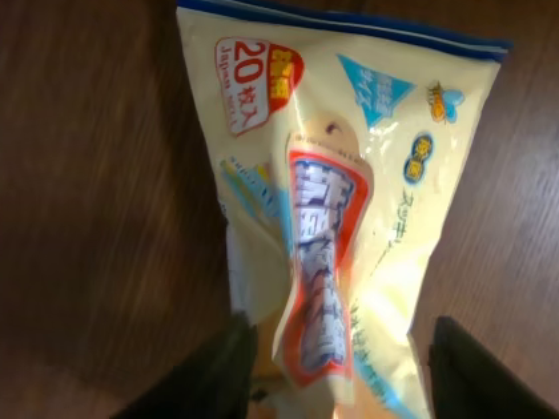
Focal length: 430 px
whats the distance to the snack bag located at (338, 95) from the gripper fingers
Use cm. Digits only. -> 9.1
